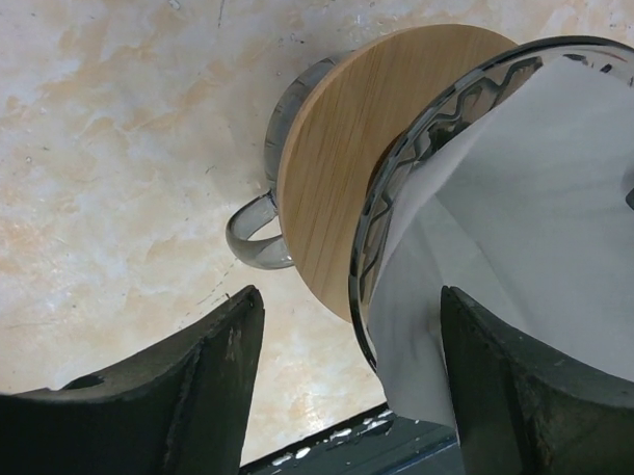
Does the TCP fall short of the round wooden collar at (372, 95) after 80 mm along its heading? True or false? false
sideways move needed to align with the round wooden collar at (372, 95) (mm)? Roughly is fine. 7 mm right
